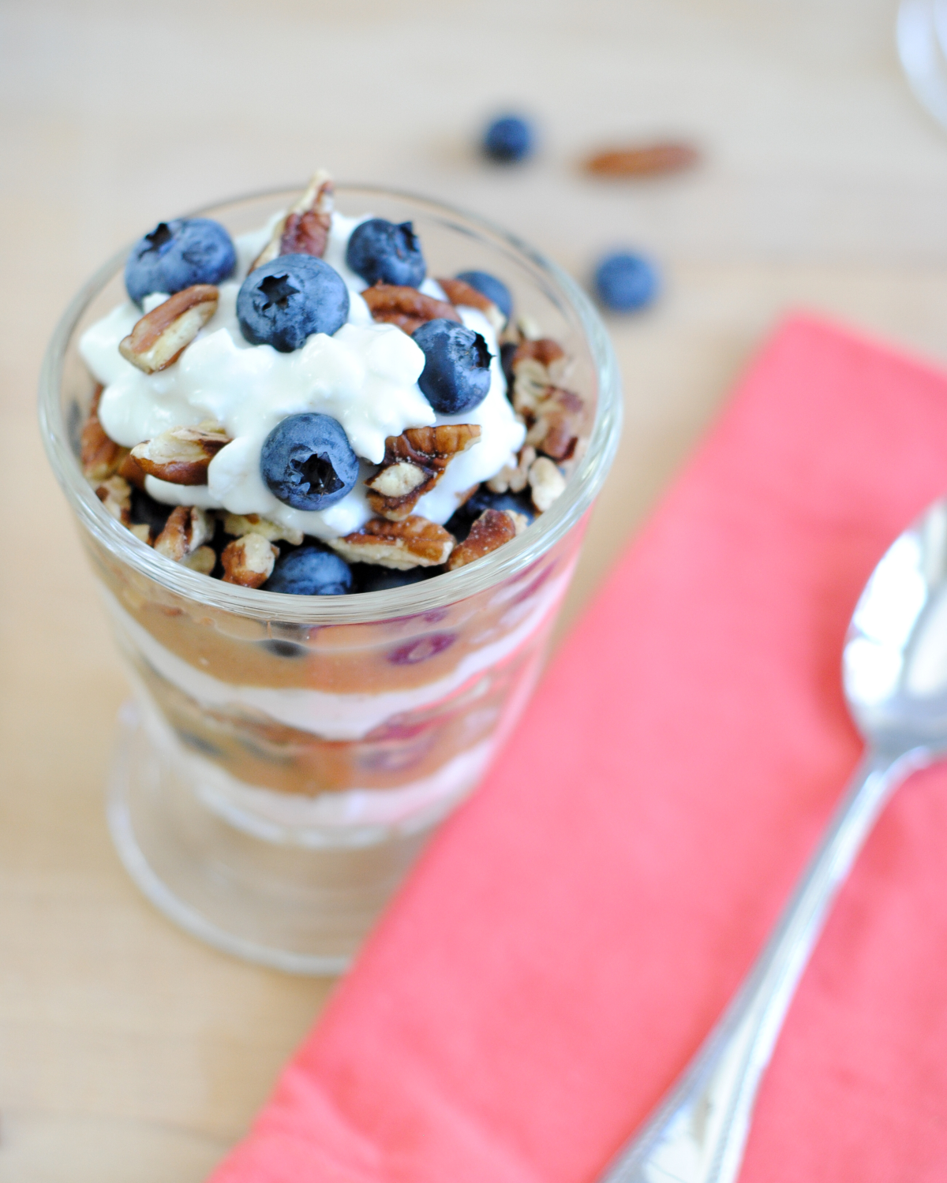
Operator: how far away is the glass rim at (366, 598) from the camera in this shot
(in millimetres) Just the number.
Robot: 201
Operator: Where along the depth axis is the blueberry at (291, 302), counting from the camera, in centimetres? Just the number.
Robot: 20.5
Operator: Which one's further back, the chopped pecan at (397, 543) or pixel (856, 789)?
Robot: pixel (856, 789)
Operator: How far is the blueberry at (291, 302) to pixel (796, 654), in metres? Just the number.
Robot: 0.132
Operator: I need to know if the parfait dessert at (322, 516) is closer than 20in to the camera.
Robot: yes
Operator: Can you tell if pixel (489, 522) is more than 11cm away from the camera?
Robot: yes
